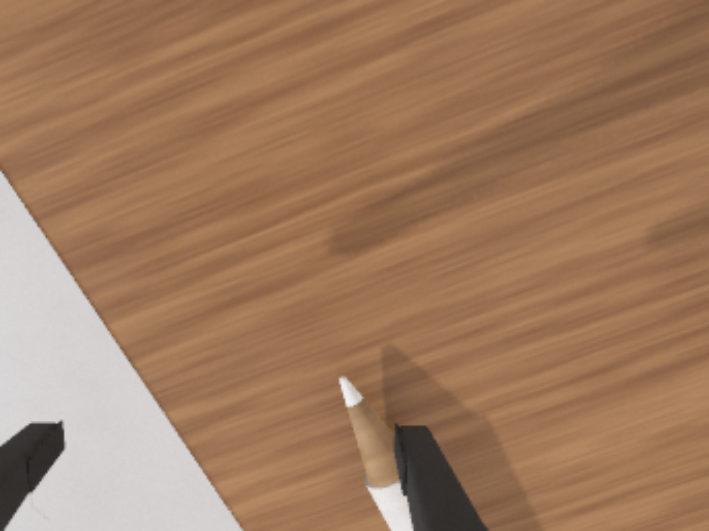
how much distance between gripper fingers and the point at x=178, y=273 0.051 metres
What forward advance puts the fingertips level with the point at x=623, y=89? 0.042 metres
Exercise: find the lateral displacement from the fingertips to the point at x=623, y=89. right by 0.089 metres
